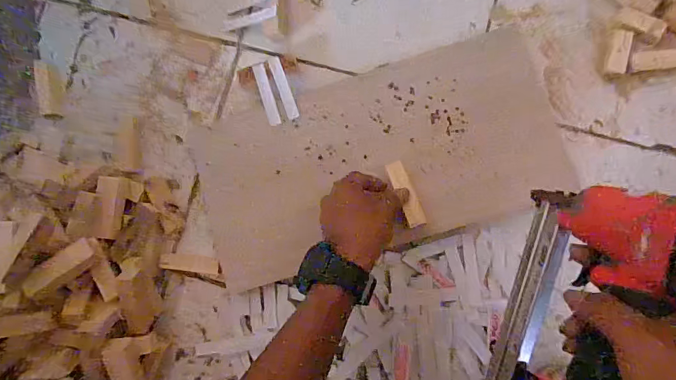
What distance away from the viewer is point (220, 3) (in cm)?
52.7

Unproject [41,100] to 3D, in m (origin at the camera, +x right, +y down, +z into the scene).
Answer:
(-0.395, -0.120, 0.533)

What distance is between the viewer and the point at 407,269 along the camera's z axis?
17.67 inches

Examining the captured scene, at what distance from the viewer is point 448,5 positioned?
0.496 metres

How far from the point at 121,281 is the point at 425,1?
19.75 inches

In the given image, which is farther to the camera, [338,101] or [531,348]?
[338,101]

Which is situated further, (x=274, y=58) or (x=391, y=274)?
(x=274, y=58)

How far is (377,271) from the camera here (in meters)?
0.441

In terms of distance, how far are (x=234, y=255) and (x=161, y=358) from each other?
15.9 cm

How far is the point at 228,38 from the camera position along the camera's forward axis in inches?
20.51

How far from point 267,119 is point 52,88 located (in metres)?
0.306

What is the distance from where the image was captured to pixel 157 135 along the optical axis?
52.6cm

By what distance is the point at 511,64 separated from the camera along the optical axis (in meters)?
0.484

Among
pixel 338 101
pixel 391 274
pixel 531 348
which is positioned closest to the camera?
pixel 531 348

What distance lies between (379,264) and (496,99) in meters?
0.244

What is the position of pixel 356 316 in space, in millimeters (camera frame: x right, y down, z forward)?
(20, 143, 452)

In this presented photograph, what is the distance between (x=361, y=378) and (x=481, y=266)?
189 millimetres

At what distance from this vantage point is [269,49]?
19.89 inches

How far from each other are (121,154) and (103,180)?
44 millimetres

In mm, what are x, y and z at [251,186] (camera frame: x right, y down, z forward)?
(-106, -5, 491)

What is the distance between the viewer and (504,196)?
1.528ft

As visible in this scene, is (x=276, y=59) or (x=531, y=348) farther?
(x=276, y=59)

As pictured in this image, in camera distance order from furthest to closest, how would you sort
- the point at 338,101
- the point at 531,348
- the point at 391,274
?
1. the point at 338,101
2. the point at 391,274
3. the point at 531,348
